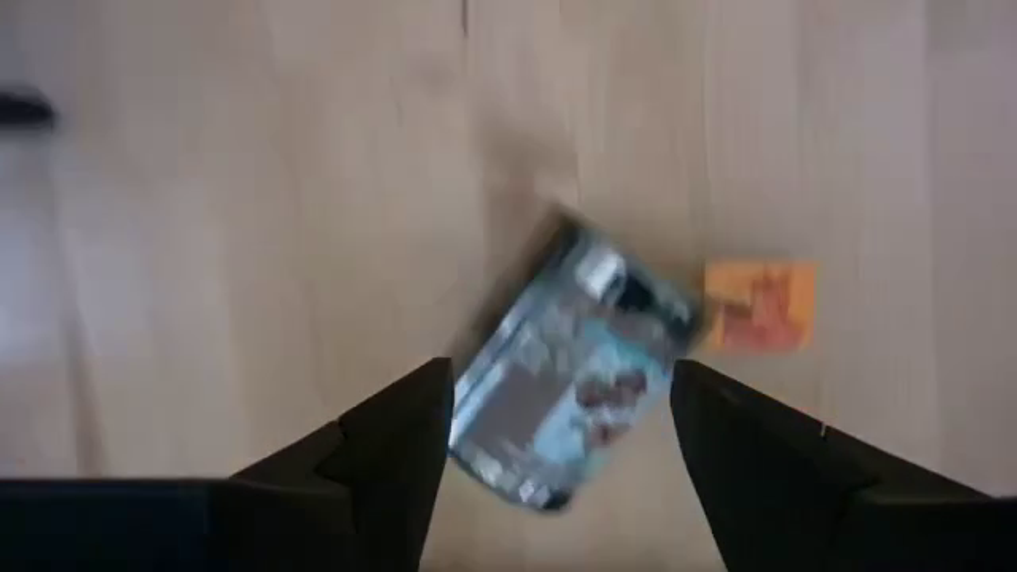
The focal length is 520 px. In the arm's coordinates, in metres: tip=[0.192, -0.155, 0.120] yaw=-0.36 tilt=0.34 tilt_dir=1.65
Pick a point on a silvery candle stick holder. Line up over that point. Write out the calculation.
Silvery candle stick holder: at (564, 382)
Going straight down, the gripper lands at: (574, 331)
Error right in the picture ~ -0.003 m
Error up in the picture ~ -0.019 m
Picture right, in the arm's axes = (cos(yaw), sin(yaw)) = (cos(-0.36), sin(-0.36)) = (0.936, -0.352)
Picture up, in the arm's axes = (-sin(yaw), cos(yaw)) = (0.352, 0.936)
Move = error right * picture right + error up * picture up = -0.003 * (0.936, -0.352) + (-0.019) * (0.352, 0.936) = (-0.009, -0.017) m
Goal = tip + move = (0.192, -0.155) + (-0.009, -0.017) = (0.183, -0.172) m
Length of the move = sqrt((-0.009)**2 + (-0.017)**2) = 0.019 m
Lined up to begin with (within 0.02 m)? 0.019 < 0.02, so yes
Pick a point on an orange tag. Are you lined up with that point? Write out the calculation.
Orange tag: at (761, 307)
Going straight down, the gripper lands at: (574, 331)
Error right in the picture ~ 0.077 m
Error up in the picture ~ 0.008 m
Picture right, in the arm's axes = (cos(yaw), sin(yaw)) = (cos(-0.36), sin(-0.36)) = (0.936, -0.352)
Picture up, in the arm's axes = (-sin(yaw), cos(yaw)) = (0.352, 0.936)
Move = error right * picture right + error up * picture up = 0.077 * (0.936, -0.352) + 0.008 * (0.352, 0.936) = (0.075, -0.020) m
Goal = tip + move = (0.192, -0.155) + (0.075, -0.020) = (0.267, -0.175) m
Length of the move = sqrt(0.075**2 + (-0.020)**2) = 0.078 m
Lined up (within 0.02 m)? 0.078 >= 0.02, so no
